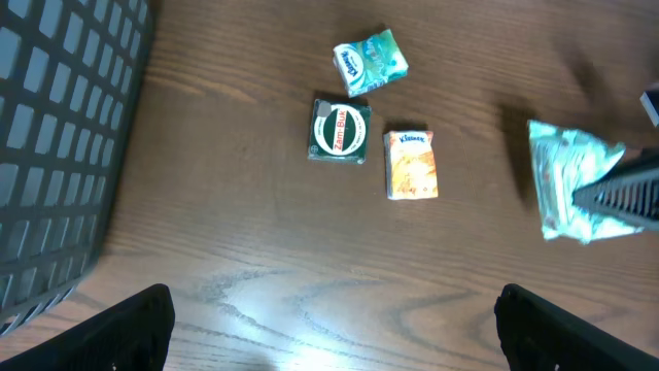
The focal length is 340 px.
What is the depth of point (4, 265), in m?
0.210
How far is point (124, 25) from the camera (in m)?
0.291
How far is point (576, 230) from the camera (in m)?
0.316
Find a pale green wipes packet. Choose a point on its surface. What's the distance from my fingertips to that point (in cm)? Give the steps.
Where the fingertips would meet: pixel (328, 304), depth: about 9.5 cm
Pale green wipes packet: pixel (369, 61), depth: about 35.7 cm
Ahead = object depth - fingertip depth = 35.7 - 9.5 = 26.2 cm
Right of the fingertips: about 4.0 cm
Down from the fingertips: about -16.7 cm
Straight-line distance = sqrt(ahead^2 + right^2 + down^2) = sqrt(26.2^2 + 4.0^2 + (-16.7)^2) = 31.3 cm
